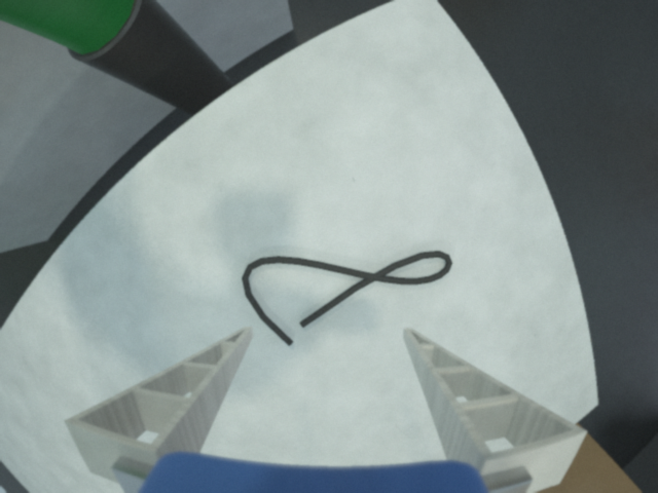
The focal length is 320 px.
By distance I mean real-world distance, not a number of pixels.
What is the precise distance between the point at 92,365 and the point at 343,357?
10.42 inches

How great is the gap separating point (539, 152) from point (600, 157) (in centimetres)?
32.3

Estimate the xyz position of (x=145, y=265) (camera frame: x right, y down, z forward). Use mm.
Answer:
(-153, 16, 233)

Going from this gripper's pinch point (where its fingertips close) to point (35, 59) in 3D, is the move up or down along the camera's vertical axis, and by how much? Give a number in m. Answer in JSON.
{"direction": "up", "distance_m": 0.338}

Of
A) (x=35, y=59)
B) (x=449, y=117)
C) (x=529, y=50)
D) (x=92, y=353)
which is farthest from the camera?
(x=529, y=50)

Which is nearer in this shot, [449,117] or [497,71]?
[449,117]

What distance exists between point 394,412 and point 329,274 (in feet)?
0.48

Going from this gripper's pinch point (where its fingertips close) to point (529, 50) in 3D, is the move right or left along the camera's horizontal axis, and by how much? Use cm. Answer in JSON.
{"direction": "right", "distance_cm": 66.3}

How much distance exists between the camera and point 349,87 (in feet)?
0.69

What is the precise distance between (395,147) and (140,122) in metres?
0.80

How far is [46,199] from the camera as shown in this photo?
0.65 meters

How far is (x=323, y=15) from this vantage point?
0.74m

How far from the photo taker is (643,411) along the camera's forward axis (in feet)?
3.54

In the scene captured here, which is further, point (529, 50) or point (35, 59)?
point (529, 50)

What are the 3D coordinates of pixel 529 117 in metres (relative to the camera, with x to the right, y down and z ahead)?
(0.631, -0.405, 0.797)

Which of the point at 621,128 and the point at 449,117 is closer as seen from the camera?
the point at 449,117

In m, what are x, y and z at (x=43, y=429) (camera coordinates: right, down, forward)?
(-0.428, 0.276, 0.277)

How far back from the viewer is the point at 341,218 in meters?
0.23

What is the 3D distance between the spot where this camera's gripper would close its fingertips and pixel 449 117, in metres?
0.18

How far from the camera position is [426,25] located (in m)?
0.20

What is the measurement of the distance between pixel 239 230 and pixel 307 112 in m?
0.10

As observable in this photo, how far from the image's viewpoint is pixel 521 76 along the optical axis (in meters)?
0.77

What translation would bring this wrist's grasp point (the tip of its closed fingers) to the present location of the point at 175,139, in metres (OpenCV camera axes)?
(-0.118, -0.126, 0.063)

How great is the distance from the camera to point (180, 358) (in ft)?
0.82

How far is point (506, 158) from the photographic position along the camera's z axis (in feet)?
0.72

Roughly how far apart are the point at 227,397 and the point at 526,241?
11.73 inches

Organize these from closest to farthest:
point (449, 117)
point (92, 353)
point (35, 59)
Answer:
1. point (449, 117)
2. point (92, 353)
3. point (35, 59)
